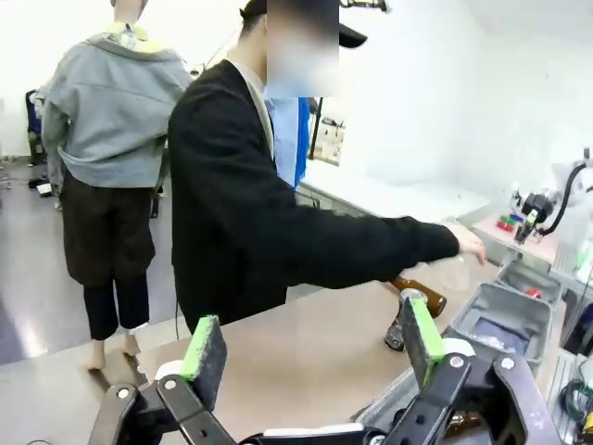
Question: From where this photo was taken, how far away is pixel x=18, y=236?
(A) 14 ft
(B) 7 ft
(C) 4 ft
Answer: B

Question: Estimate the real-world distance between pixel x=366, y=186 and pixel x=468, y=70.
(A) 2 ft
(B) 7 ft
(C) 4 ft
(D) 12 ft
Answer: B

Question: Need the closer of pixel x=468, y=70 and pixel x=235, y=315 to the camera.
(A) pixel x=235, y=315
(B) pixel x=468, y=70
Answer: A

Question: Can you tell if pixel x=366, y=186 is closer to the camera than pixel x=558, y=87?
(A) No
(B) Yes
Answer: B

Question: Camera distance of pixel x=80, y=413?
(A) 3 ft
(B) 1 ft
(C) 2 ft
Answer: A

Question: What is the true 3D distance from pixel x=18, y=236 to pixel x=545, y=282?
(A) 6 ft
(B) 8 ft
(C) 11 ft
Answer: C

